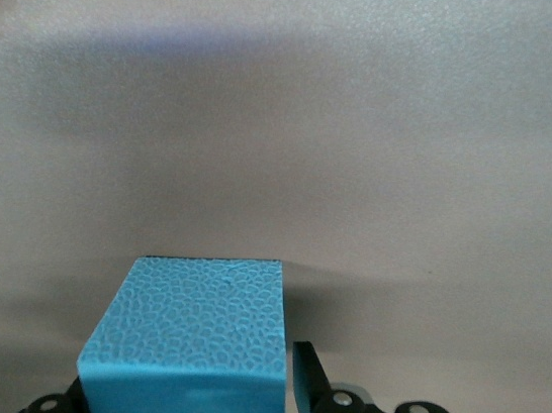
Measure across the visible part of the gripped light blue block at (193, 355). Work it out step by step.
Real size: about 5.8 cm
Opposite edges: (80, 354), (285, 356)
Size in pixels = sqrt((285 - 80)^2 + (356 - 354)^2) = 205 px
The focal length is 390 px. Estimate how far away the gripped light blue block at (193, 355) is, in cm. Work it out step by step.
Distance from the camera = focal length * real size / size in pixels = 390 * 5.8 / 205 = 11.0 cm
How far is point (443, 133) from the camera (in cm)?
12.8
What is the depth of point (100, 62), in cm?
13.1
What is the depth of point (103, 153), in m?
0.144
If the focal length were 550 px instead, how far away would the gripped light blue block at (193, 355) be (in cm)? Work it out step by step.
Distance from the camera = focal length * real size / size in pixels = 550 * 5.8 / 205 = 15.6 cm
